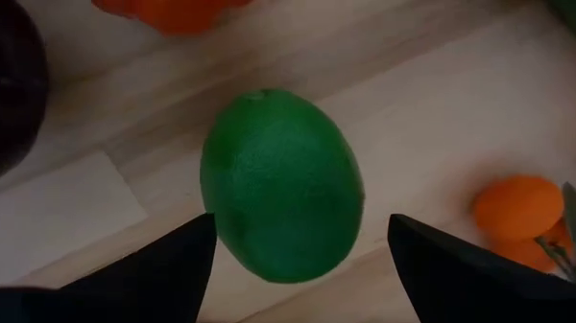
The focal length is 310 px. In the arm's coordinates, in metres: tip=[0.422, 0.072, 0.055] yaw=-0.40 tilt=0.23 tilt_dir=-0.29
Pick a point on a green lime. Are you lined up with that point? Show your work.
Green lime: pixel (280, 187)
Where the gripper would land: (302, 223)
Offset right in the picture ≈ -0.007 m
Offset up in the picture ≈ 0.014 m
Picture right, in the arm's axes = (cos(yaw), sin(yaw)) = (cos(-0.40), sin(-0.40)) = (0.921, -0.389)
Picture up, in the arm's axes = (-sin(yaw), cos(yaw)) = (0.389, 0.921)
Move = offset right × picture right + offset up × picture up = -0.007 × (0.921, -0.389) + 0.014 × (0.389, 0.921) = (-0.001, 0.016) m
Goal = tip + move = (0.422, 0.072) + (-0.001, 0.016) = (0.421, 0.088) m
Distance to move = √((-0.001)² + 0.016²) = 0.016 m
Lined up (within 0.02 m)? 0.016 < 0.02, so yes
